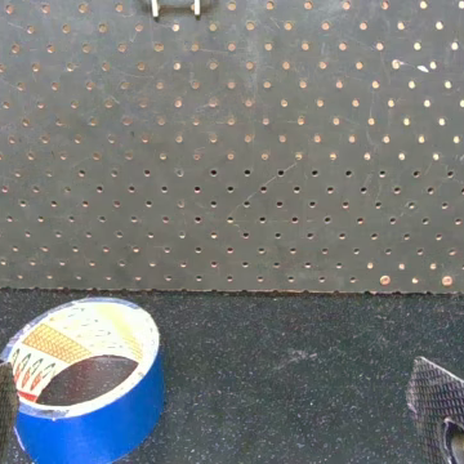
the tape roll near [90, 431] separation from fingertips = 14.9 cm
the pegboard near [331, 146] separation from fingertips = 25.0 cm
